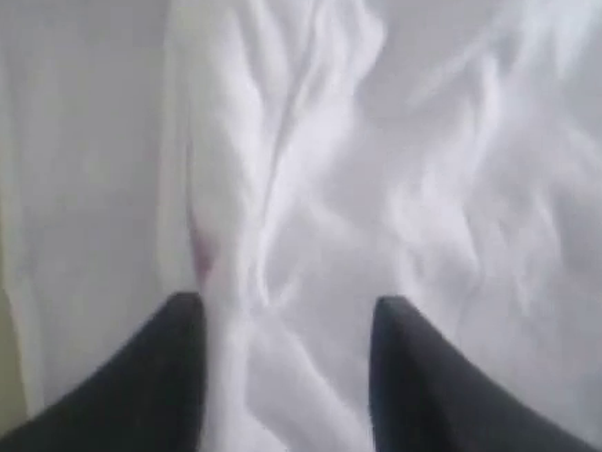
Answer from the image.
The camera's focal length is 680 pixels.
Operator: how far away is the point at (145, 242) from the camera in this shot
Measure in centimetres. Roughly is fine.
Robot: Around 18cm
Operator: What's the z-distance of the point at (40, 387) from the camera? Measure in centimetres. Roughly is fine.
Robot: Around 17cm
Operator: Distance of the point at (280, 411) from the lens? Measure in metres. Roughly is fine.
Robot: Around 0.19m
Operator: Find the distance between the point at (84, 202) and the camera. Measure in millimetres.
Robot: Around 174mm
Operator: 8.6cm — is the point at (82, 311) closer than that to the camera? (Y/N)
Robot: N
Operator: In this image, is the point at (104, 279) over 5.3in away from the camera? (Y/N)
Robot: Y
